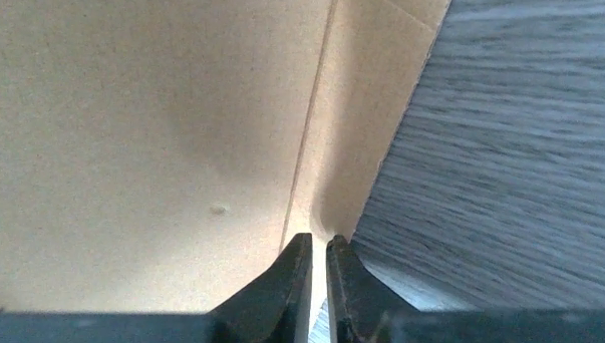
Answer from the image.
How far away does the spot at pixel [523, 129] sit from the point where this was shot? around 8.0 cm
Compare the depth of the spot at pixel [391, 146] and the spot at pixel [467, 39]. Which is farther? the spot at pixel [391, 146]
what depth is the spot at pixel [366, 216] at around 13.0 cm
How far does the camera sit from the spot at pixel [524, 147]? around 8.1 cm
Which is nearer to us in this shot, the spot at pixel [403, 336] or the spot at pixel [419, 183]? the spot at pixel [403, 336]
How far do you reckon the spot at pixel [403, 336] is from the spot at pixel [366, 216]? around 9.5 cm
In the actual world, the spot at pixel [467, 39] is how far from the spot at pixel [523, 129]? around 2.1 cm
